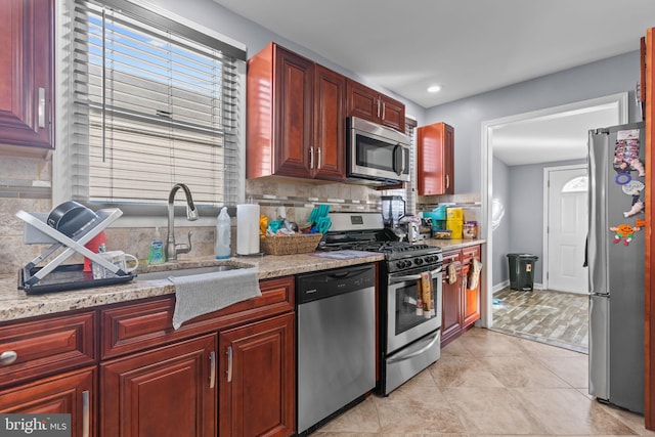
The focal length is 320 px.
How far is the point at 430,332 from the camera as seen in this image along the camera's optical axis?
257 cm

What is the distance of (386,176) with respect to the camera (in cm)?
275

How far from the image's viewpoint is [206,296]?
128 centimetres

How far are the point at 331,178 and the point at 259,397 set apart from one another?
1483 mm

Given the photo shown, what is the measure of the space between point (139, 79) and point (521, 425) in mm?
2958

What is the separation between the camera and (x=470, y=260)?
331 centimetres

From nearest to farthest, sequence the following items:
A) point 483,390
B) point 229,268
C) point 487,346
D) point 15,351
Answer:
point 15,351 < point 229,268 < point 483,390 < point 487,346

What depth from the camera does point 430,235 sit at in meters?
3.77

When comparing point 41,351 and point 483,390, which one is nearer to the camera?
point 41,351

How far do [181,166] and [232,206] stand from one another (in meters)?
0.41

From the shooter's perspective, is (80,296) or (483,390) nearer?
(80,296)

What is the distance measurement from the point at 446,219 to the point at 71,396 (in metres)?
3.53

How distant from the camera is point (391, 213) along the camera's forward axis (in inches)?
134

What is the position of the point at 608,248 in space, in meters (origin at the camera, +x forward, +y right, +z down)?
(2.05, 1.79, 0.19)

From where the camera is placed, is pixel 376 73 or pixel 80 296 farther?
pixel 376 73

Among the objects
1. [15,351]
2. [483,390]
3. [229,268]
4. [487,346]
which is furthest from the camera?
[487,346]

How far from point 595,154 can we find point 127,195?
9.44 ft

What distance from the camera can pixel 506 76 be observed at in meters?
3.21

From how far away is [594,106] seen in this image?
2895 mm

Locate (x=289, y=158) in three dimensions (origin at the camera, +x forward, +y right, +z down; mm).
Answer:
(2088, -249, -391)

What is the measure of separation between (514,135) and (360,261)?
3534 mm

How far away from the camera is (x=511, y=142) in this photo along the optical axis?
466cm

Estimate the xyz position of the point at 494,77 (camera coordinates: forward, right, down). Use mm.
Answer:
(3236, 1679, -1418)
